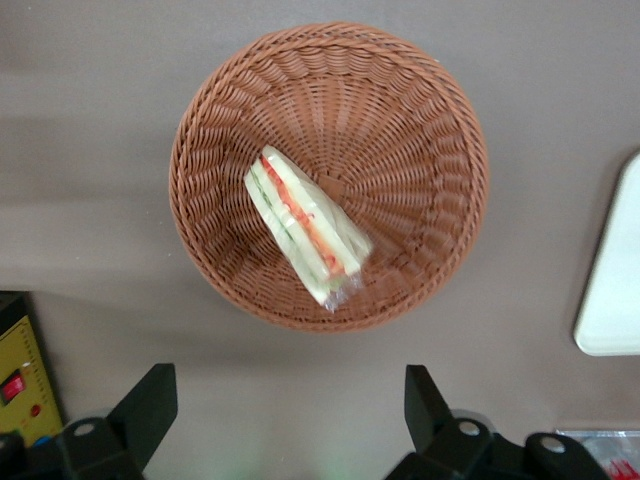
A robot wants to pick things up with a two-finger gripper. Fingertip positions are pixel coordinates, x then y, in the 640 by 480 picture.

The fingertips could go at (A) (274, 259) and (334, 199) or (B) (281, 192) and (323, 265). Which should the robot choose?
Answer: A

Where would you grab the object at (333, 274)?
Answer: [[280, 276], [347, 207]]

